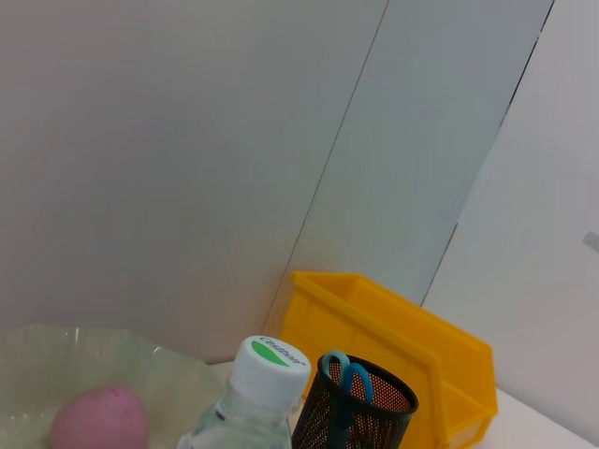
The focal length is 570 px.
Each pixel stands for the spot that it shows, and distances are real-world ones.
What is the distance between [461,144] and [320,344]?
0.422 meters

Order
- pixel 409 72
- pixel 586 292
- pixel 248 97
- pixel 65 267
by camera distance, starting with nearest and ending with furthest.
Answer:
pixel 65 267, pixel 248 97, pixel 409 72, pixel 586 292

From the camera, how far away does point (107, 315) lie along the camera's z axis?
0.486m

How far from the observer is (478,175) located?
3.088 feet

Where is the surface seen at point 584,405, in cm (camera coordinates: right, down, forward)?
(42.4, 26.0, 83.7)

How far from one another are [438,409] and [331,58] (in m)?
0.348

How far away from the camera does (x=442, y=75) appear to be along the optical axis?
0.737 metres

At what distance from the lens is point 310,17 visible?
0.527 metres

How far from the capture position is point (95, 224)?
1.457 ft

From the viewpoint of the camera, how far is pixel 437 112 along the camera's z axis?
0.767 metres

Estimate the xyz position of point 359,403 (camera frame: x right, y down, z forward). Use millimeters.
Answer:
(47, 125, 405)

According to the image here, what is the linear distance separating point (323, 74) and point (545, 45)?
505mm

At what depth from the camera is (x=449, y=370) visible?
2.088ft

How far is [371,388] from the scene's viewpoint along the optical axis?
42.2cm

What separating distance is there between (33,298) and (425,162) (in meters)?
0.545

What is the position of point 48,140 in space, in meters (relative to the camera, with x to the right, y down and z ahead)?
(-0.166, -0.059, 0.391)

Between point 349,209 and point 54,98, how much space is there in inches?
15.60

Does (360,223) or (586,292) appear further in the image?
(586,292)

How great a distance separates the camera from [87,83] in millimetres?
396

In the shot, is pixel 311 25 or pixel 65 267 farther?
pixel 311 25

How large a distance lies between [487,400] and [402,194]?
0.293m

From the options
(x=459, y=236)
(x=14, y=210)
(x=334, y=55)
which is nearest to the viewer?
(x=14, y=210)
